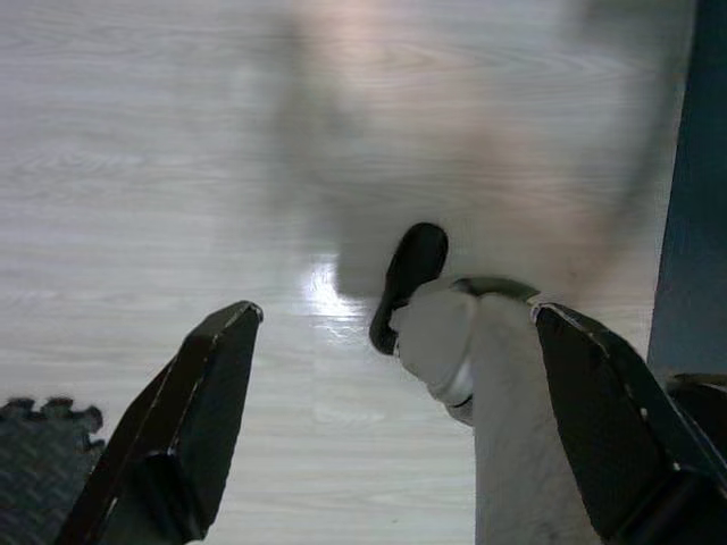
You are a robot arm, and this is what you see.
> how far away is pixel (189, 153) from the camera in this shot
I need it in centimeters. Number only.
61.9
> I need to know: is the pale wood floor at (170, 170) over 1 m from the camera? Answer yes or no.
no
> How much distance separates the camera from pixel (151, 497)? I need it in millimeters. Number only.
68
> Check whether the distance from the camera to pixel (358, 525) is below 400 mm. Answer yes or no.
no
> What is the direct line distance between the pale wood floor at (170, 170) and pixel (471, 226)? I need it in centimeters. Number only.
41.8
